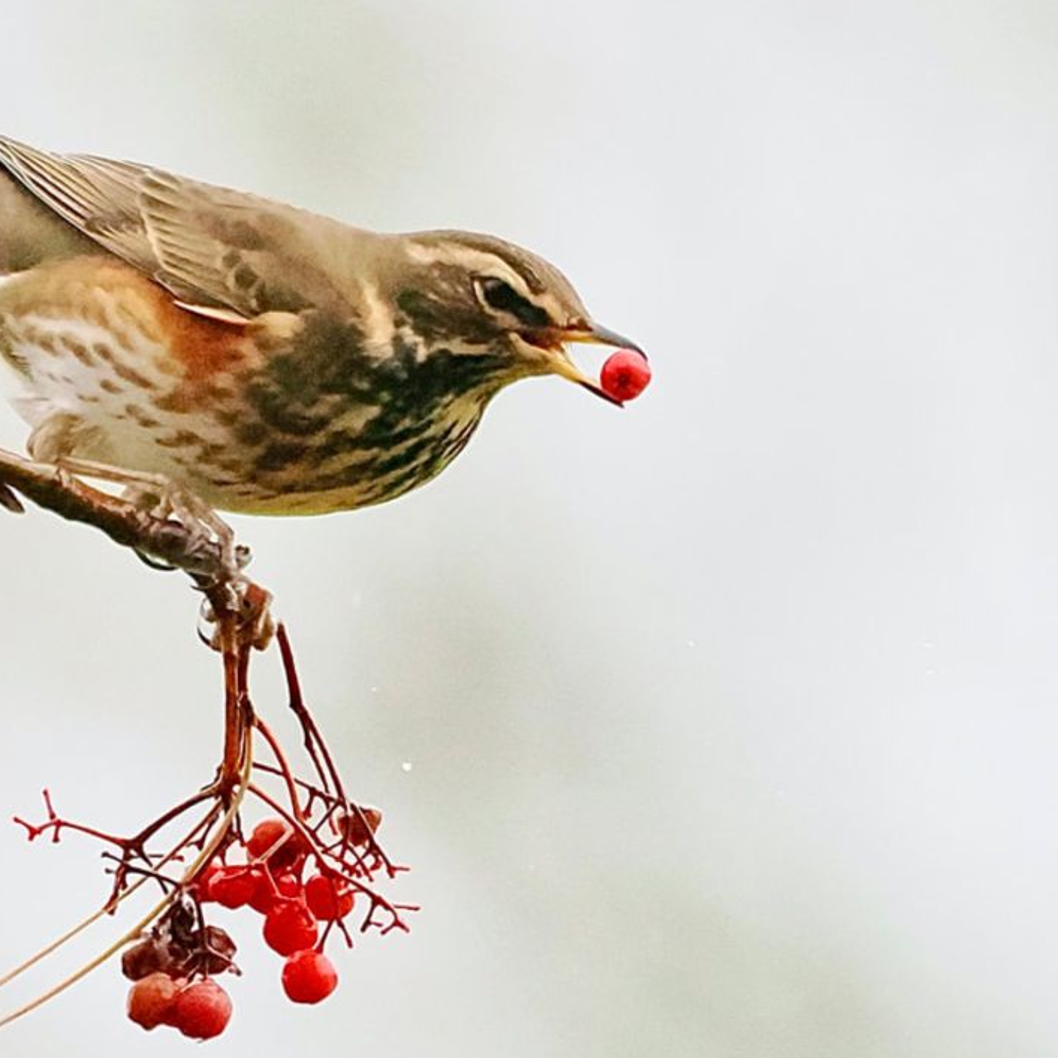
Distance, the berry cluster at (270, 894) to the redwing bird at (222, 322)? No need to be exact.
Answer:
136 mm.
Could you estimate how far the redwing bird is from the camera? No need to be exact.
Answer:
703 mm.
